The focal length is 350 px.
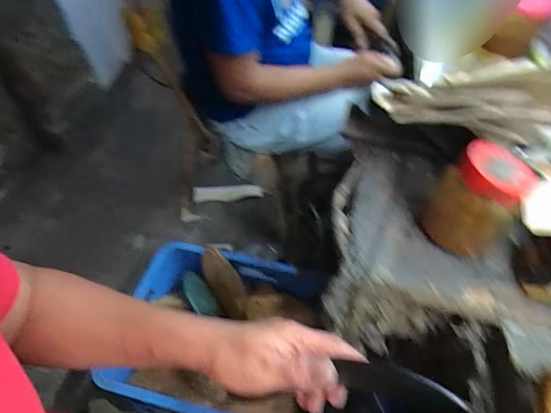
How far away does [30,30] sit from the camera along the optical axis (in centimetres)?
128.4

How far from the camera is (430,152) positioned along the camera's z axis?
50.0 centimetres

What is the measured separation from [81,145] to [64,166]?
10.6cm

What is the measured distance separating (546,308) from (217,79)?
724 mm

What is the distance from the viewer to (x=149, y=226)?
1.330 metres

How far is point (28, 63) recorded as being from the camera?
4.329 ft

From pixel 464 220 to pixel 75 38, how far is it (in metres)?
1.706

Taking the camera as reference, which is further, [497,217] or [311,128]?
[311,128]

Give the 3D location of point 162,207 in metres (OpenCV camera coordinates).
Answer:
(-0.424, 0.005, 1.355)

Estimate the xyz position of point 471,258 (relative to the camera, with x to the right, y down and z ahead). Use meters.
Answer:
(0.225, 0.060, 0.396)

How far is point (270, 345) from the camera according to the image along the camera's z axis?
306 mm

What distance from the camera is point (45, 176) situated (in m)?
1.380

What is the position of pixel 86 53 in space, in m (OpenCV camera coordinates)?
(-0.812, -0.663, 1.563)

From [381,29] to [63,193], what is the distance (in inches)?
49.92

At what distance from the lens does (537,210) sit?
1.095ft

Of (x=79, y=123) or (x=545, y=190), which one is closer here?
(x=545, y=190)

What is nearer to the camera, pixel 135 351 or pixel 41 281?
pixel 135 351

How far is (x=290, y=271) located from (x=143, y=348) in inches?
23.39

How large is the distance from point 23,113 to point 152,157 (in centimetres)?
50.2

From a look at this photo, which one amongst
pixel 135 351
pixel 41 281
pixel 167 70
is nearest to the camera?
pixel 135 351

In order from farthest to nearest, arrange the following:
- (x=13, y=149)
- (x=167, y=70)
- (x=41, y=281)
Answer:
(x=13, y=149) > (x=167, y=70) > (x=41, y=281)

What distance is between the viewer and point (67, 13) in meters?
1.426

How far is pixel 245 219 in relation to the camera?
4.247 feet
